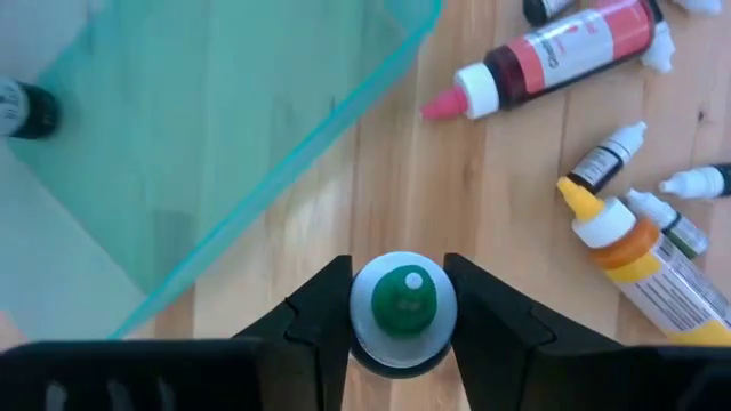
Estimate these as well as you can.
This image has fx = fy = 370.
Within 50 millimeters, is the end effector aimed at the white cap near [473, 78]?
nope

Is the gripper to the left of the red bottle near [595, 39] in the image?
yep

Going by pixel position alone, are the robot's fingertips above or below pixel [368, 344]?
above

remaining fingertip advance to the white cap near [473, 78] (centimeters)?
about 10.9 centimeters

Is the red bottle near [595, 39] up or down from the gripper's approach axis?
up

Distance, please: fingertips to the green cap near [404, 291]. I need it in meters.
about 0.028 meters

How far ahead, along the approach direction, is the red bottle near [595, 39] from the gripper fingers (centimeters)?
about 10.6 centimeters

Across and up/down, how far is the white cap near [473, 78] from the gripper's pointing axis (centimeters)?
right by 4.5 centimeters; up by 5.4 centimeters

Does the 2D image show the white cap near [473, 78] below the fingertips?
nope

